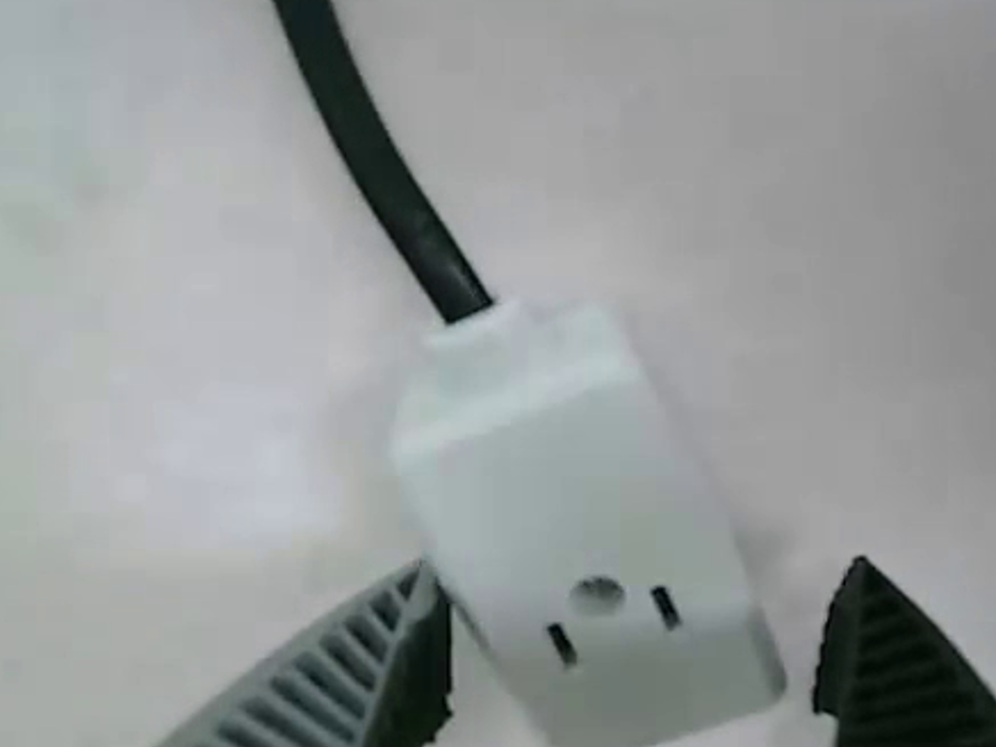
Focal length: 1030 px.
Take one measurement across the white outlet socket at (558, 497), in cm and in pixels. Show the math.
Actual size ≈ 5.6 cm
Opposite edges: (468, 316), (678, 736)
Size in the image = √((678 - 468)² + (736 - 316)²) = 470 px
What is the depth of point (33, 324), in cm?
11.6
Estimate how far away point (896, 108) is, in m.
0.11
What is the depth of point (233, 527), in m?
0.13
